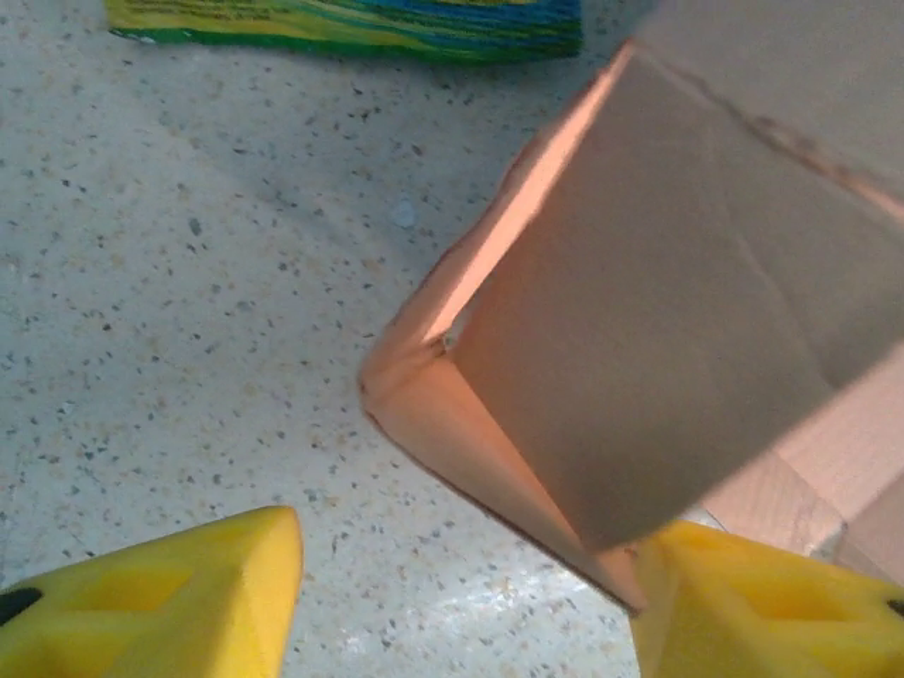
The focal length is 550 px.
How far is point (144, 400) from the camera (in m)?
0.169
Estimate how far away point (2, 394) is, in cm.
16.8
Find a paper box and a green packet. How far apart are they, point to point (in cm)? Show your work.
Paper box: pixel (660, 331), depth ≈ 5.8 cm
Green packet: pixel (485, 31), depth ≈ 14.8 cm
Gap across the image ≈ 8.3 cm
Depth gap = 14.8 − 5.8 = 9.0 cm
Straight-line distance = √(gap across the image² + depth gap²) = √(8.3² + 9.0²) = 12.2 cm
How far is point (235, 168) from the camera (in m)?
0.167
